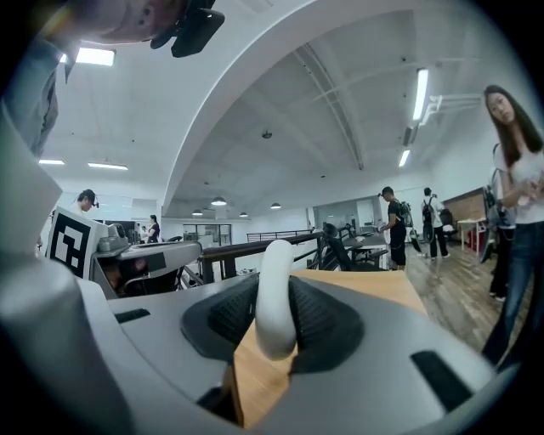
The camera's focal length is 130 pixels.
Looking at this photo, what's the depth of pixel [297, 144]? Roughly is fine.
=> 3.5 m
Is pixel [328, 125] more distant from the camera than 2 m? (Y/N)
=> Y
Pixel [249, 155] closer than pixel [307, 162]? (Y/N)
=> Y
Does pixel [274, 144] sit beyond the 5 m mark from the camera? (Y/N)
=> N
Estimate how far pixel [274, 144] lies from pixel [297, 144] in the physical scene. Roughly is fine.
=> 0.7 m
